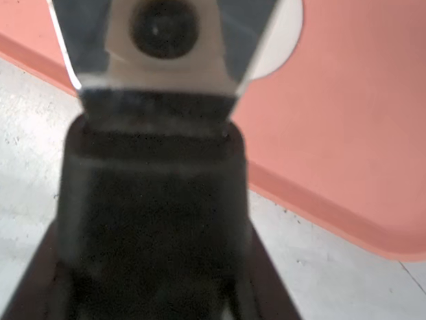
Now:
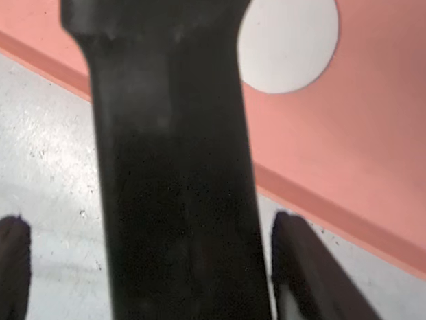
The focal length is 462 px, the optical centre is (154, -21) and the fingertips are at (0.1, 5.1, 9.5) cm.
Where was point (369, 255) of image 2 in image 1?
[328, 233]
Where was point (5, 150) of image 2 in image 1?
out of view
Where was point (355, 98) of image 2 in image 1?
[318, 83]
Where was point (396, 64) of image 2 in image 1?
[357, 52]
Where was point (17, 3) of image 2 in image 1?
out of view
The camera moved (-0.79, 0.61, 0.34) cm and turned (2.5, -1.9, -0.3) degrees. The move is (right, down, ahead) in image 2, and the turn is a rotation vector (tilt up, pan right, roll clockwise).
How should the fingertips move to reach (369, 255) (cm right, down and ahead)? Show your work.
Same point in image 1: (328, 233)
Lens distortion: small
Without the rotation = (328, 233) rotated by (-2.5, 1.9, 0.3) degrees = (349, 265)
Parallax in x = 349 - 369 = -20 px
Pixels from centre = 349 - 154 = 195 px
Depth = (focal length * move right - pixels from centre * move ahead) / parallax = (462 * (-0.79) - 195 * 0.34) / (-20) = (-364.98 - 66.3) / (-20) = -431.28 / (-20) = 21.6 cm
Right of the camera ≈ 10.1 cm
Down from the camera ≈ 12.0 cm
Offset = (right, down, depth) - fingertips = (10.1, 12.0, 21.6) - (0.1, 5.1, 9.5) = (10.0, 6.9, 12.1) cm
Would closing now pinch that exact spot? no
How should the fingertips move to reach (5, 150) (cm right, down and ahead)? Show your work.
Same point in image 1: out of view, so can't triangulate
Estimated depth ≈ 29.3 cm
Right of the camera ≈ -9.5 cm
Down from the camera ≈ 10.0 cm
Offset = (right, down, depth) - fingertips = (-9.5, 10.0, 29.3) - (0.1, 5.1, 9.5) = (-9.6, 4.9, 19.8) cm
Would closing now pinch that exact spot? no
